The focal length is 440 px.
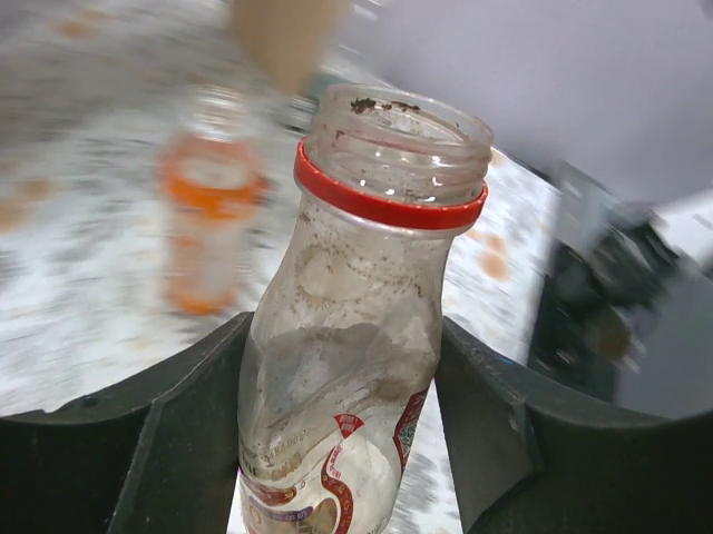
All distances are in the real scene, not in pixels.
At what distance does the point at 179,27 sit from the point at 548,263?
0.606 metres

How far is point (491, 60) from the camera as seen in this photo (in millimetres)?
657

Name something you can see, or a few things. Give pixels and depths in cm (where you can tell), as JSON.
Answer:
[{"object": "reddish-labelled bottle", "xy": [367, 279], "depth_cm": 9.1}, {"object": "clear plastic bottle", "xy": [357, 333]}]

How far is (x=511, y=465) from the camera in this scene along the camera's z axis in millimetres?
76

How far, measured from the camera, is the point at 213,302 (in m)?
0.381

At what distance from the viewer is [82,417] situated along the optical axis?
0.203ft

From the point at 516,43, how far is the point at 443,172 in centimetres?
66.9

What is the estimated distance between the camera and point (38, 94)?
47.1 cm

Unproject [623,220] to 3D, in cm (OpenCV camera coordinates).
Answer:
(29.8, -5.4, 46.8)

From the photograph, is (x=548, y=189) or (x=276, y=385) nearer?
(x=276, y=385)

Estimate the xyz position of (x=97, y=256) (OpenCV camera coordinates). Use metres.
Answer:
(-0.231, -0.014, 0.400)

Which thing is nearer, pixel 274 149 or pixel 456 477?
pixel 456 477

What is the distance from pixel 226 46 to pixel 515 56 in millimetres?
420

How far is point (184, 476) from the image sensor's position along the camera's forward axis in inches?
3.39

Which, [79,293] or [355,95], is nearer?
[355,95]

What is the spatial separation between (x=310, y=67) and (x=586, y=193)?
49.4 centimetres

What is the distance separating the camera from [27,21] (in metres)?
0.521

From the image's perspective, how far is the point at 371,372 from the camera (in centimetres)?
10.2
